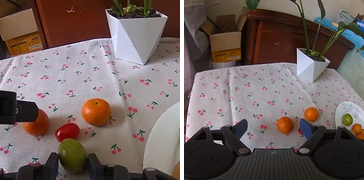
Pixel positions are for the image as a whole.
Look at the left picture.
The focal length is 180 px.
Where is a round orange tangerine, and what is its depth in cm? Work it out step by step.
Location: (96, 111)
Endpoints: (81, 112), (111, 112)
Span in the image = 111 − 81 = 30 px
Actual span ≈ 3.4 cm
Distance from the camera = focal length × actual span / span in the image = 180 × 3.4 / 30 = 20.4 cm
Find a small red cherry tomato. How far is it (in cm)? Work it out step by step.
Location: (66, 131)
Endpoints: (54, 133), (80, 130)
Span in the image = √((80 − 54)² + (133 − 130)²) = 26 px
Actual span ≈ 2.7 cm
Distance from the camera = focal length × actual span / span in the image = 180 × 2.7 / 26 = 18.7 cm
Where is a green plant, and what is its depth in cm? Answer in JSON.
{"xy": [136, 35], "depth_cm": 24.4}
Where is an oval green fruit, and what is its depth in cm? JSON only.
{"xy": [72, 155], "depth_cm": 14.5}
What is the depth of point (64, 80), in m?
0.281
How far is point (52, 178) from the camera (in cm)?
9.9
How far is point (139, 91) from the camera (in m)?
0.235
